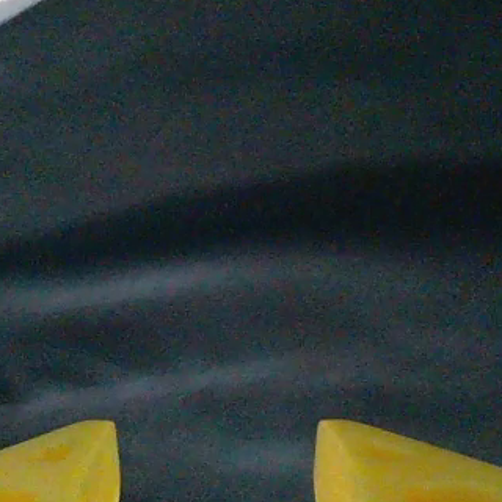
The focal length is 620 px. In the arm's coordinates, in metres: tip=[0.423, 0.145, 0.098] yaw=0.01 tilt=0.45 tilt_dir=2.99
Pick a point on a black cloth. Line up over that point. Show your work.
Black cloth: at (352, 152)
Going straight down, the gripper lands at: (350, 239)
Error right in the picture ≈ -0.001 m
Error up in the picture ≈ 0.024 m
Picture right, in the arm's axes = (cos(yaw), sin(yaw)) = (cos(0.01), sin(0.01)) = (1.000, 0.010)
Picture up, in the arm's axes = (-sin(yaw), cos(yaw)) = (-0.010, 1.000)
Move = error right · picture right + error up · picture up = -0.001 · (1.000, 0.010) + 0.024 · (-0.010, 1.000) = (-0.001, 0.024) m
Target = tip + move = (0.423, 0.145) + (-0.001, 0.024) = (0.422, 0.169) m
Distance to move = √((-0.001)² + 0.024²) = 0.024 m
Already lined up (within 0.02 m)? 0.024 ≥ 0.02, so no
